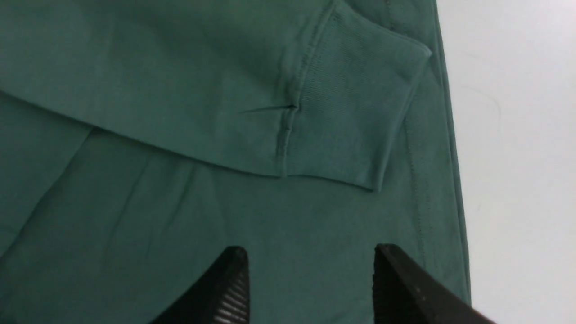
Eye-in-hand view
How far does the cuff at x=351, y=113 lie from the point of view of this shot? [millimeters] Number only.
232
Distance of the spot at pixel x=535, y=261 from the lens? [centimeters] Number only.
23.8
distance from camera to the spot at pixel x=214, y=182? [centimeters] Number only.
25.6
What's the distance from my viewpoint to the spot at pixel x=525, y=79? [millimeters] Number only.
215
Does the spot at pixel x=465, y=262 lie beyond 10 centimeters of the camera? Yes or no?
yes
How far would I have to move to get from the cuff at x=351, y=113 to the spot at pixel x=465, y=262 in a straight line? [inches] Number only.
4.4
